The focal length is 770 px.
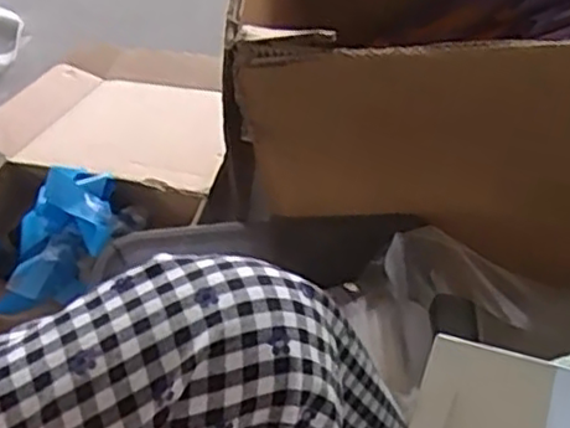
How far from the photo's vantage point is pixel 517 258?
0.84m

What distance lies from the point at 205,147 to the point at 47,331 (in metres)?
0.85

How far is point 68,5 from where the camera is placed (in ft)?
5.82

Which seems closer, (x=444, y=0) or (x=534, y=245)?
(x=534, y=245)

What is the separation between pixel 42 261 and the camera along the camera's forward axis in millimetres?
1029

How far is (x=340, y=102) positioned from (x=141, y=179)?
43.1 cm

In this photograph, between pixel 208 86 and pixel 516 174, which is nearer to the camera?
pixel 516 174

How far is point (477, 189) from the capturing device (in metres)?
0.77

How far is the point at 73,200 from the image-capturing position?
1021 millimetres

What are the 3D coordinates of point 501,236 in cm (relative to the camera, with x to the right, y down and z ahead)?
(23.3, 2.4, 81.9)

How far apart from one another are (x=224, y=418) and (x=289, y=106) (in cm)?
42.9

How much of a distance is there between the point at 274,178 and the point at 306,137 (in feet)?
0.26

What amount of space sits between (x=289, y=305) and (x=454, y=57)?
0.36m

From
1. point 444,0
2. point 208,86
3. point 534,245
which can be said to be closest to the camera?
point 534,245

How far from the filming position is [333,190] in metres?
0.84

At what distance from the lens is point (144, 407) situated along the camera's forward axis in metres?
0.33

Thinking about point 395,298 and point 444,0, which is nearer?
point 395,298

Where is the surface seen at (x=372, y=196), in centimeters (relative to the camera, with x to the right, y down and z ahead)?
(9.5, -1.9, 83.3)

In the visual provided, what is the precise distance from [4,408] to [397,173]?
531 millimetres

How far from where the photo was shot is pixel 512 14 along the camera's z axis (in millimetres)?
924

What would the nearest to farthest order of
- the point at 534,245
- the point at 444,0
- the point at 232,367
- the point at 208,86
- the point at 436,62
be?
1. the point at 232,367
2. the point at 436,62
3. the point at 534,245
4. the point at 444,0
5. the point at 208,86

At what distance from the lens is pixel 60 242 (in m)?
1.03

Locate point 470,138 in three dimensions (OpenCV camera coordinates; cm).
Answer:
(17.7, -7.2, 72.3)
